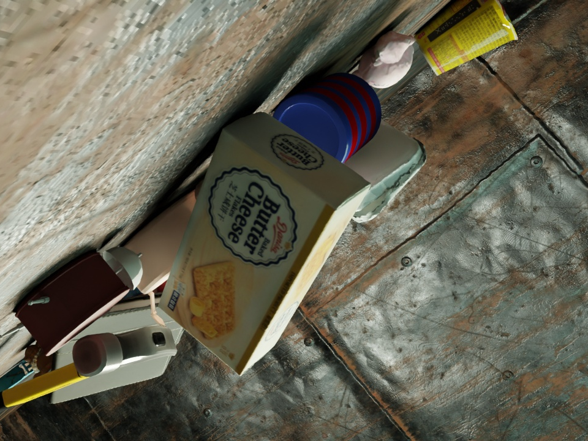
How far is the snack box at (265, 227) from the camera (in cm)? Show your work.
Edge pixels: (308, 140), (190, 335)
Physical size ~ 18.8 cm
Size in pixels = sqrt((308 - 190)**2 + (335 - 140)**2) = 228 px
Focal length ~ 560 px
Distance = focal length * physical size / size in pixels = 560 * 18.8 / 228 = 46.2 cm
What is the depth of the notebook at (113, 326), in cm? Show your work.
Edge pixels: (55, 364), (183, 329)
Physical size ~ 16.6 cm
Size in pixels = sqrt((183 - 55)**2 + (364 - 329)**2) = 133 px
Distance = focal length * physical size / size in pixels = 560 * 16.6 / 133 = 69.9 cm
